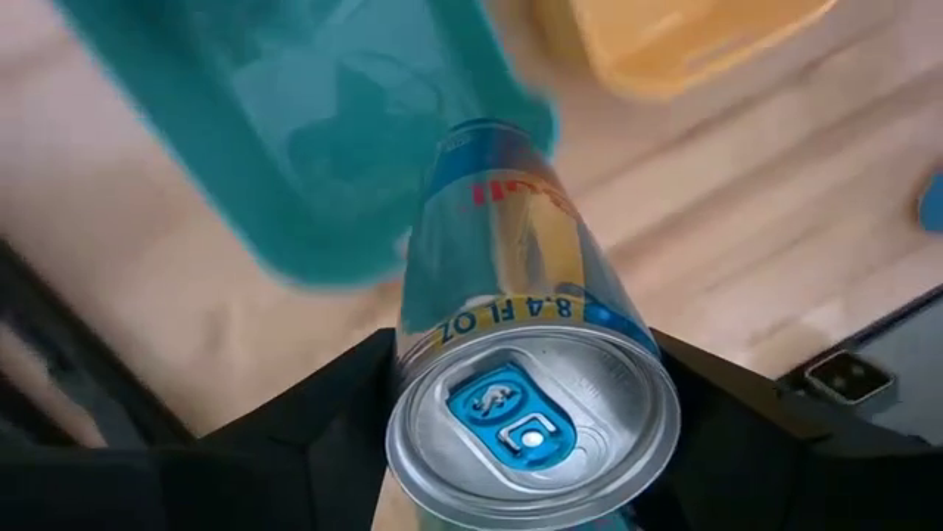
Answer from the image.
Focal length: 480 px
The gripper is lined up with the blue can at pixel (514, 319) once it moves 4 mm to the left and 22 mm up.
